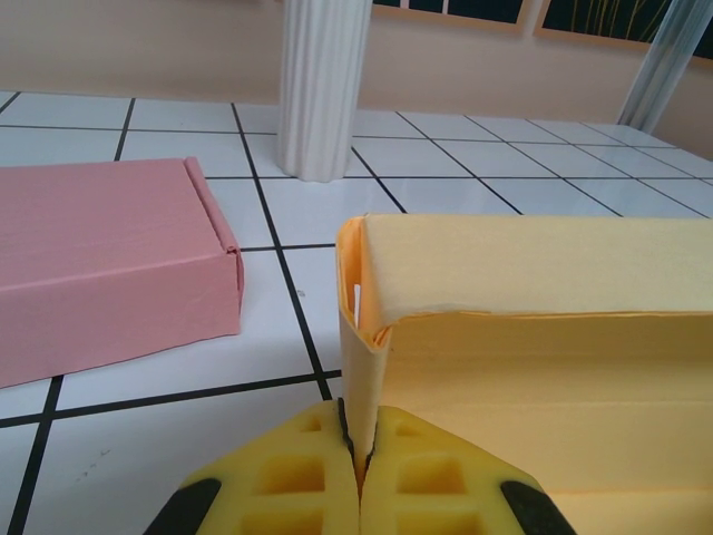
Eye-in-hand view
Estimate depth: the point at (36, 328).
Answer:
Maybe 0.154 m.
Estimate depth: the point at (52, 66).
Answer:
Maybe 0.449 m.
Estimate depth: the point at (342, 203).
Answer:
Maybe 0.323 m.
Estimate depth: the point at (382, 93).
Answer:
Maybe 0.569 m.
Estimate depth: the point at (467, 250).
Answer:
Maybe 0.080 m.
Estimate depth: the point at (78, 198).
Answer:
Maybe 0.196 m.
